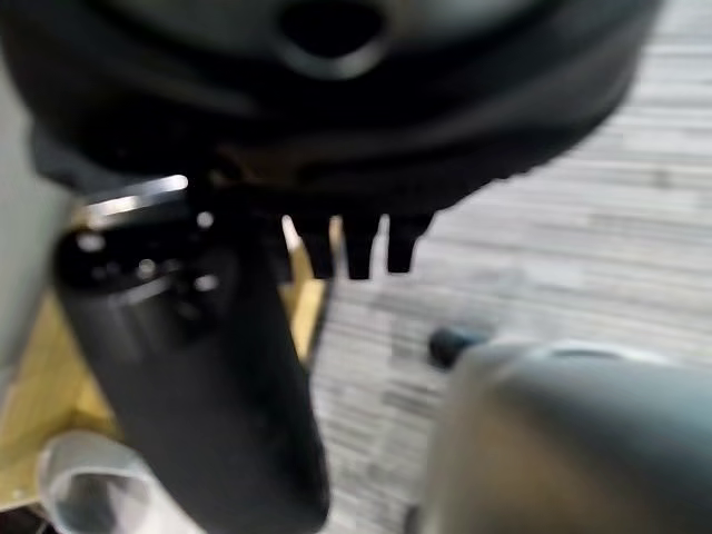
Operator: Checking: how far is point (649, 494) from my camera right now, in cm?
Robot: around 11.0cm
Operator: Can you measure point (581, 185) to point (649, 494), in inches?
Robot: around 24.0in
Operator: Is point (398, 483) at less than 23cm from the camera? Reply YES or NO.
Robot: NO
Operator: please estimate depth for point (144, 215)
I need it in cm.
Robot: around 5.8cm
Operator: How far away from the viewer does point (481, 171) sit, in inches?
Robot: around 2.6in
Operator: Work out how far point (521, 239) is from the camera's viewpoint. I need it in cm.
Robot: around 59.3cm
